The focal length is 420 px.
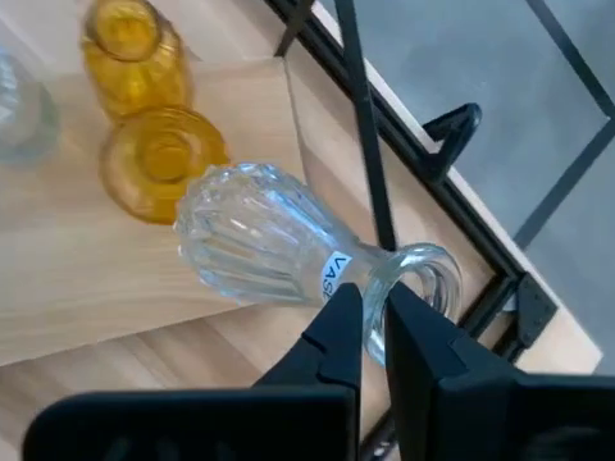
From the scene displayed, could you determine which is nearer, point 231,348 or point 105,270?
point 105,270

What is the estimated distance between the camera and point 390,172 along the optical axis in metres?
0.424

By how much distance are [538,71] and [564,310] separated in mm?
1408

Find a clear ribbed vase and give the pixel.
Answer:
[259,251]

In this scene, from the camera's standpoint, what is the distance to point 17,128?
0.805 feet

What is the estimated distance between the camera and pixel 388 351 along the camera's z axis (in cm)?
8.6

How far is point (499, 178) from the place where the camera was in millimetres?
1476

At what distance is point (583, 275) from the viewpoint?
1.574m

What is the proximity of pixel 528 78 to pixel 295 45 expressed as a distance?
57.43 inches

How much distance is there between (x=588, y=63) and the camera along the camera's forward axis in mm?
1605

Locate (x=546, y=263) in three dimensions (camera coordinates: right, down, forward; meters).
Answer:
(0.905, 0.124, 1.525)

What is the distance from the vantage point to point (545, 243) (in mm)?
1525

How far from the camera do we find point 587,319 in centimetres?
157.5

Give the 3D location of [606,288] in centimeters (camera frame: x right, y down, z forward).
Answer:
(120.8, 23.6, 160.7)

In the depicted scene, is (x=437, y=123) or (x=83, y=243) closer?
(x=83, y=243)

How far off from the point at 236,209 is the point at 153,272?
188 mm

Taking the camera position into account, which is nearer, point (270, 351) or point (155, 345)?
point (155, 345)

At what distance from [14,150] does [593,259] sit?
1878 millimetres
